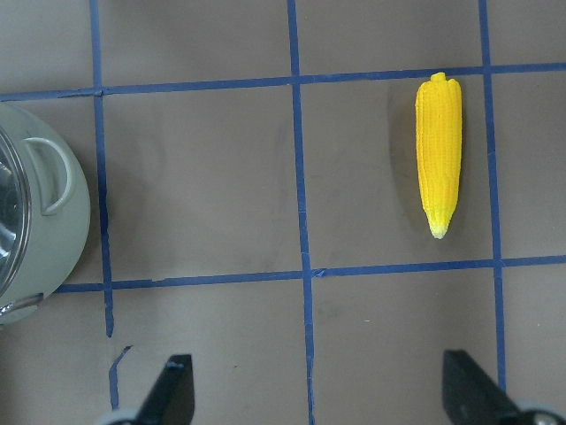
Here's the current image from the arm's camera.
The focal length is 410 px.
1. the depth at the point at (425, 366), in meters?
0.512
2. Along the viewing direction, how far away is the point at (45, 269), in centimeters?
40.6
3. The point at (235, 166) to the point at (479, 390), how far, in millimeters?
416
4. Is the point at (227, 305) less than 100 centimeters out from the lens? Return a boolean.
True
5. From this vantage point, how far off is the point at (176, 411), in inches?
4.9
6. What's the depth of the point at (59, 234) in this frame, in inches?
16.0
